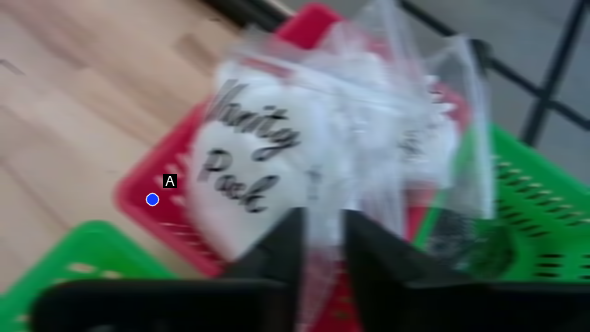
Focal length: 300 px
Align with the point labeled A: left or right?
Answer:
Left
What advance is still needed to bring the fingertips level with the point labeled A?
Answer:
1.8 cm
